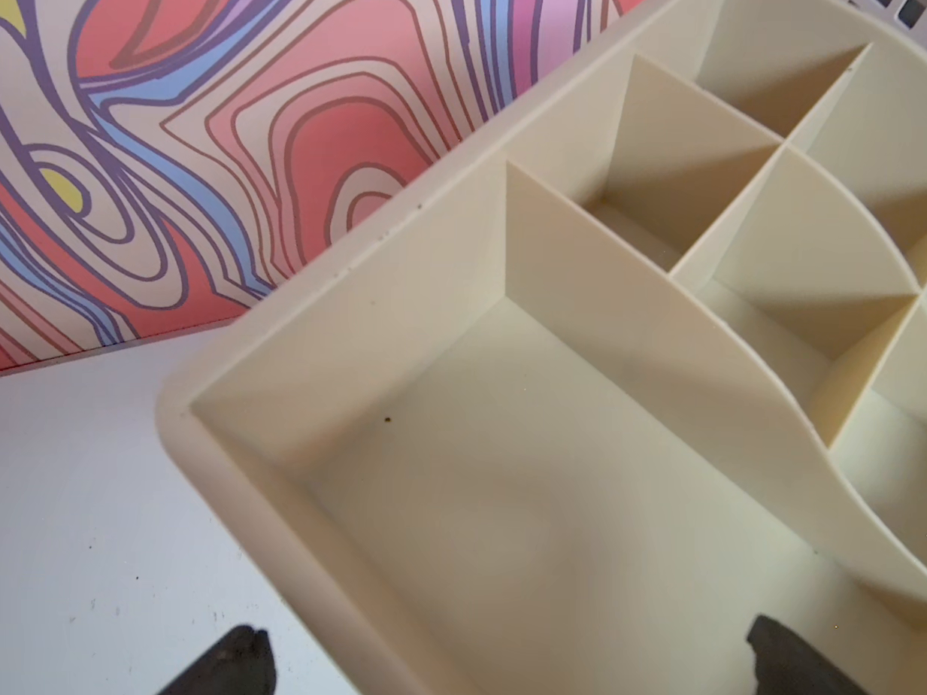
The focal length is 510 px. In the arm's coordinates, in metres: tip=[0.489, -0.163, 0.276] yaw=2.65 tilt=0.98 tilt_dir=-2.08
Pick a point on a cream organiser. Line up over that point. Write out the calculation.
Cream organiser: at (560, 408)
Going straight down, the gripper lands at: (501, 657)
Error right in the image ≈ 0.017 m
Error up in the image ≈ 0.060 m
Image right, in the arm's axes = (cos(yaw), sin(yaw)) = (cos(2.65), sin(2.65)) = (-0.882, 0.472)
Image up, in the arm's axes = (-sin(yaw), cos(yaw)) = (-0.472, -0.882)
Move = error right × image right + error up × image up = 0.017 × (-0.882, 0.472) + 0.060 × (-0.472, -0.882) = (-0.043, -0.045) m
Target = tip + move = (0.489, -0.163) + (-0.043, -0.045) = (0.446, -0.208) m
Length of the move = √((-0.043)² + (-0.045)²) = 0.062 m
Lined up already (within 0.02 m)? 0.062 ≥ 0.02, so no
